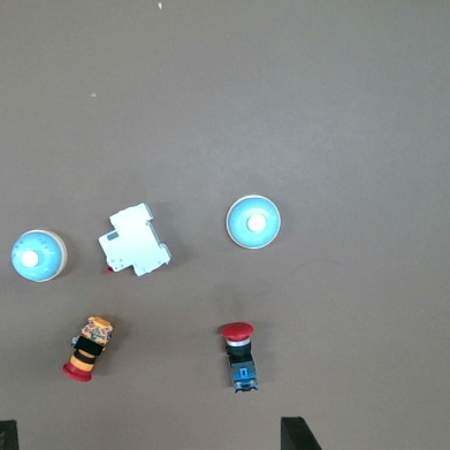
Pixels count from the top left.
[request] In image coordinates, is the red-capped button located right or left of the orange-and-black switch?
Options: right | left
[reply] right
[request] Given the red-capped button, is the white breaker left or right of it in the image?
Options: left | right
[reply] left
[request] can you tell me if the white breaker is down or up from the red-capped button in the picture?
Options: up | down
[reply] up
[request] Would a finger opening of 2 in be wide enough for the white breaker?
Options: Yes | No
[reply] No
